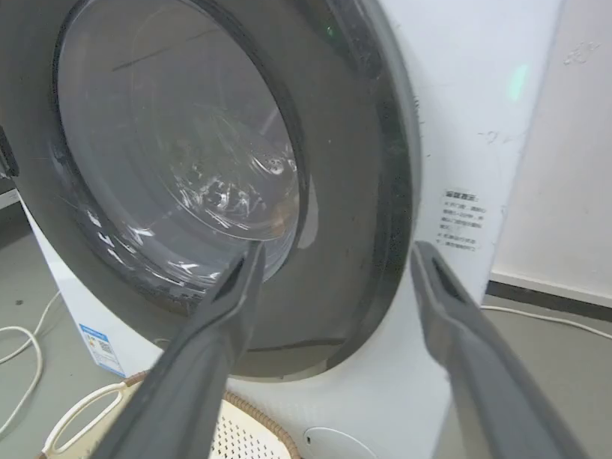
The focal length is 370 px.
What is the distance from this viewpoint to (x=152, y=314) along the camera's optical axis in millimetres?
460

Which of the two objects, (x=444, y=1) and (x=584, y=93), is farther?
(x=584, y=93)

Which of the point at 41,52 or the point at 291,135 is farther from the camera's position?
the point at 41,52

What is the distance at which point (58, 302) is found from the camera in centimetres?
92.7

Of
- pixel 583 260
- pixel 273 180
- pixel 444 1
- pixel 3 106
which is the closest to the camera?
pixel 444 1

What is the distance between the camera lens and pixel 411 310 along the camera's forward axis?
322 mm

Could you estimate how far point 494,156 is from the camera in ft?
0.77

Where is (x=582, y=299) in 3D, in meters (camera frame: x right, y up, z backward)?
(0.618, -0.156, -0.773)

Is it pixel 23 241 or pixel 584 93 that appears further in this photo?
pixel 23 241

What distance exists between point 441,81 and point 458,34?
0.03 meters

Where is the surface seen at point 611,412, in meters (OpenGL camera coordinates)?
(0.548, -0.329, -0.604)

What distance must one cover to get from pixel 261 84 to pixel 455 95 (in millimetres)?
157

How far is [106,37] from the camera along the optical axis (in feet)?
1.15

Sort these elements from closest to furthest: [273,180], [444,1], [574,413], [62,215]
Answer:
[444,1], [273,180], [62,215], [574,413]

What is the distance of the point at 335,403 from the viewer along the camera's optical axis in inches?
17.49

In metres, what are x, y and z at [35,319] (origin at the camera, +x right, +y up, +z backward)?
(-0.639, -0.213, -0.885)

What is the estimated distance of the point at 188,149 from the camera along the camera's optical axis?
1.306ft

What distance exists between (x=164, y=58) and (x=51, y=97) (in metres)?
0.16

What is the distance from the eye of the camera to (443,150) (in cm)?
24.8

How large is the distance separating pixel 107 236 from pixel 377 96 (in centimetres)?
39.5

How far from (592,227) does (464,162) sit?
2.191ft

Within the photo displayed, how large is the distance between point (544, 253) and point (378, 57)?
765 millimetres

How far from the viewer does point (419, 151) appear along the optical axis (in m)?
0.25
